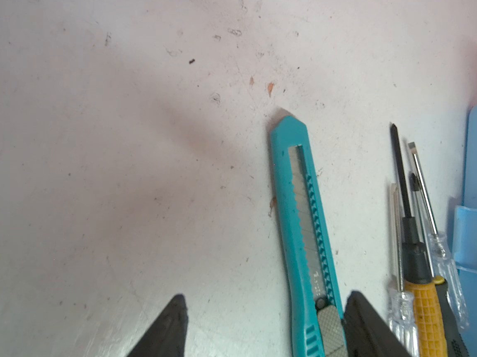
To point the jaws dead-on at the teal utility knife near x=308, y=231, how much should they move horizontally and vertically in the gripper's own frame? 1.1 in to the right and 0.9 in down
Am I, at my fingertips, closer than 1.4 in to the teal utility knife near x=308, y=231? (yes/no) no
